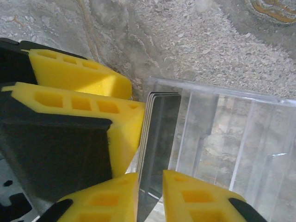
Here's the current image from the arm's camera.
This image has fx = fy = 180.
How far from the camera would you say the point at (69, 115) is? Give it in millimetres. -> Roughly 63 millimetres from the viewpoint.
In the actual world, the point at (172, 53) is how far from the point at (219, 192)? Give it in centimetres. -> Roughly 10.6 centimetres in a straight line.
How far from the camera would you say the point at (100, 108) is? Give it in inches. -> That's 3.2 inches.
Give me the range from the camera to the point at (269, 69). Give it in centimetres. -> I'd estimate 12.7 centimetres.
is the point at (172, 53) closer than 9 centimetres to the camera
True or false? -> false
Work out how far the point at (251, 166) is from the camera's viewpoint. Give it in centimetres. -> Looks like 13.8 centimetres.
